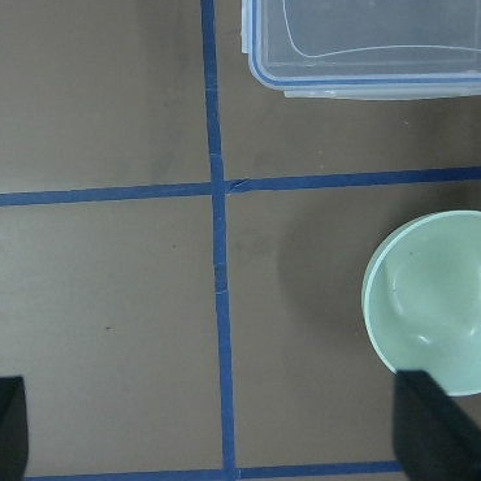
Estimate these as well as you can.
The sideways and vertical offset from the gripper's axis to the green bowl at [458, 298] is 22.1 centimetres to the right and 7.9 centimetres down.
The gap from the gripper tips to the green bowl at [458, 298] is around 38.8 centimetres.
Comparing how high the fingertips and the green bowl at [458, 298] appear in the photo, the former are lower.
